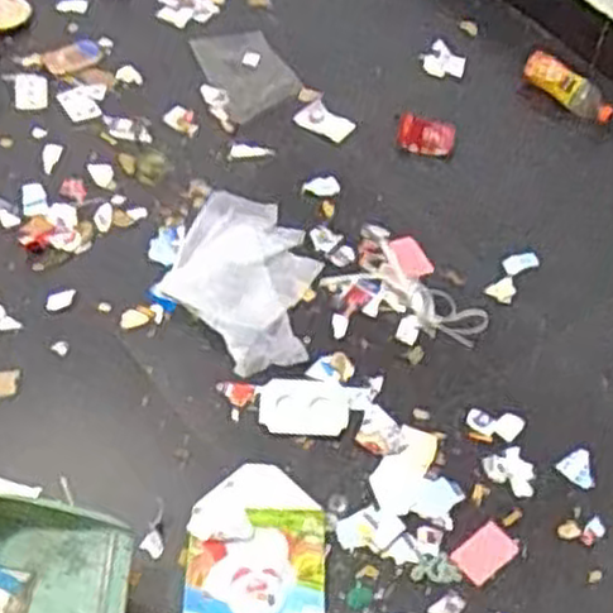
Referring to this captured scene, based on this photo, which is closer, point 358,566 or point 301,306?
point 358,566

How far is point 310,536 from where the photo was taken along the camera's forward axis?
4.295 feet

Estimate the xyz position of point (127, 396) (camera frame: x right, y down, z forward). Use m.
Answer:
(-0.270, 0.136, 1.450)

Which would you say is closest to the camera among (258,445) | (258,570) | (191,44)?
(258,570)

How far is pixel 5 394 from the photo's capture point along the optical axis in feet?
4.75

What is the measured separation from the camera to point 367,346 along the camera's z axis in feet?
5.01

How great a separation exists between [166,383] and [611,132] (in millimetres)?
983

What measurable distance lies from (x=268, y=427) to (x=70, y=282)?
42.2 centimetres

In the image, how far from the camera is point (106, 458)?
1.37 m

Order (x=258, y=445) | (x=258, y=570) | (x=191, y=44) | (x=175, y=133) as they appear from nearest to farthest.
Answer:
(x=258, y=570) < (x=258, y=445) < (x=175, y=133) < (x=191, y=44)

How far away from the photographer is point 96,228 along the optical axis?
165.8cm

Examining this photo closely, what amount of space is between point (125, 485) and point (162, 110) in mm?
834

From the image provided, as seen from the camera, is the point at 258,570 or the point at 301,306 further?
the point at 301,306

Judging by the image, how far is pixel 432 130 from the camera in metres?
1.84

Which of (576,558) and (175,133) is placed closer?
(576,558)

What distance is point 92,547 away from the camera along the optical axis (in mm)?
1159

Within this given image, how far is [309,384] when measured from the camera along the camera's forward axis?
145.8cm

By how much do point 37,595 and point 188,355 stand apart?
1.575 feet

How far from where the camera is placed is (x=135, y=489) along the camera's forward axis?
1336 millimetres

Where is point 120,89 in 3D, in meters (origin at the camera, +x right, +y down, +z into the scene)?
(-0.362, -0.421, 1.928)

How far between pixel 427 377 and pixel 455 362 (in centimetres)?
5.3

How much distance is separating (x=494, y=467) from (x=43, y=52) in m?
1.23

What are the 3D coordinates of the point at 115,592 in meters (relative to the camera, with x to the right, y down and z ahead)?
(-0.233, 0.348, 1.154)
